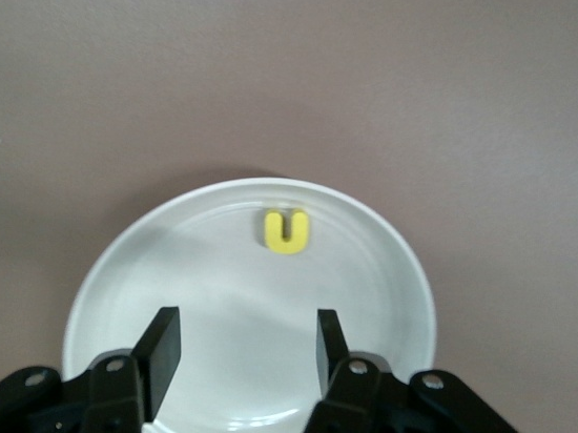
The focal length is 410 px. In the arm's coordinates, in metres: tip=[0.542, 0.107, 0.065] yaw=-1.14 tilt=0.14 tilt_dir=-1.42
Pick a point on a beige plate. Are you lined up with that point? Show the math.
Beige plate: at (401, 274)
Spot straight below the gripper: (240, 270)
Gap right in the picture ≈ 0.090 m
Gap up in the picture ≈ -0.004 m
Picture right, in the arm's axes = (cos(yaw), sin(yaw)) = (cos(-1.14), sin(-1.14)) = (0.418, -0.909)
Picture up, in the arm's axes = (-sin(yaw), cos(yaw)) = (0.909, 0.418)
Move = gap right × picture right + gap up × picture up = 0.090 × (0.418, -0.909) + (-0.004) × (0.909, 0.418) = (0.034, -0.083) m
Target = tip + move = (0.542, 0.107) + (0.034, -0.083) = (0.576, 0.024) m
Length of the move = √(0.034² + (-0.083)²) = 0.090 m
Lined up (within 0.02 m)? 0.090 ≥ 0.02, so no
